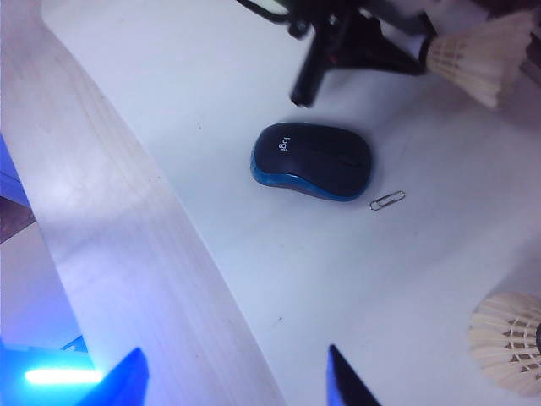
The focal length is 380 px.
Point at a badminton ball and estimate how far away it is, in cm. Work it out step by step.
Pixel: (505, 321)
Edges: (505, 293), (505, 387)
Size in pixels = 387 - 293 = 94 px
Actual size ~ 5.9 cm
Depth = focal length * actual size / size in pixels = 380 * 5.9 / 94 = 23.9 cm
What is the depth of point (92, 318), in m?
0.37
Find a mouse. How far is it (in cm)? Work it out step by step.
Pixel: (314, 160)
Edges: (252, 150), (370, 169)
Size in pixels = sqrt((370 - 252)**2 + (169 - 150)**2) = 120 px
Actual size ~ 9.4 cm
Depth = focal length * actual size / size in pixels = 380 * 9.4 / 120 = 29.8 cm
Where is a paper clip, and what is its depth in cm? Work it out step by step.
Pixel: (397, 196)
Edges: (370, 207), (404, 193)
Size in pixels = sqrt((404 - 370)**2 + (207 - 193)**2) = 37 px
Actual size ~ 2.9 cm
Depth = focal length * actual size / size in pixels = 380 * 2.9 / 37 = 29.8 cm
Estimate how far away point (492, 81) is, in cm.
28.0
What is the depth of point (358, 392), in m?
0.08
